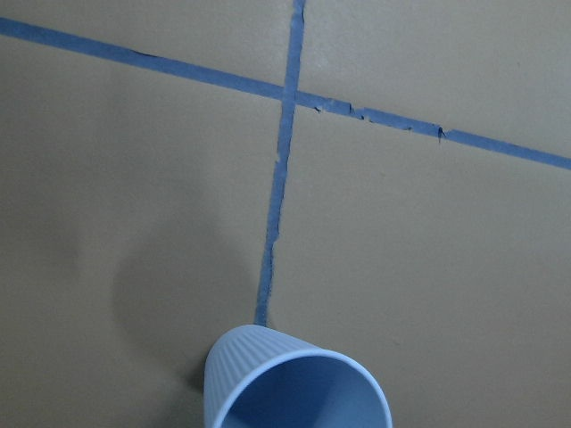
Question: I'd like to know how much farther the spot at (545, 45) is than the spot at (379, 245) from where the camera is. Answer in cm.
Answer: about 5.2cm

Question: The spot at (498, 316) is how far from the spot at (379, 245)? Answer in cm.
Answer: about 12.5cm

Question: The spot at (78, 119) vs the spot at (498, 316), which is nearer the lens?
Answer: the spot at (78, 119)

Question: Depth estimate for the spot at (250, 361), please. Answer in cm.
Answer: about 18.3cm

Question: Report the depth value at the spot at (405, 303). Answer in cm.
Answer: about 31.2cm

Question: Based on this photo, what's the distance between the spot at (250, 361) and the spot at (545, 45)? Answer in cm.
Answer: about 36.7cm

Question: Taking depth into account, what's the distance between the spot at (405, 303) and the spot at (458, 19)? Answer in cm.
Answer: about 22.9cm

